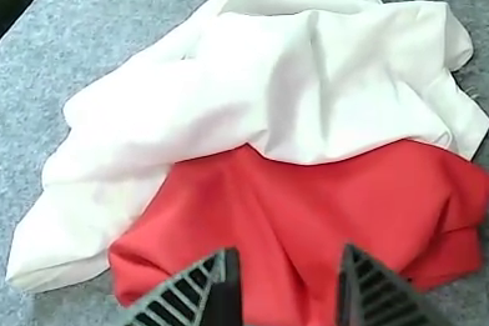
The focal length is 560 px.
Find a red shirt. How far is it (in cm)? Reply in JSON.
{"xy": [298, 219], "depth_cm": 27.4}
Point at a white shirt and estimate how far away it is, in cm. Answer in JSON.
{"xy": [276, 71], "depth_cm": 28.2}
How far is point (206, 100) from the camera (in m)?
0.282
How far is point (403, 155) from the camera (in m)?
0.274
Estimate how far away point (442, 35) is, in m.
0.317
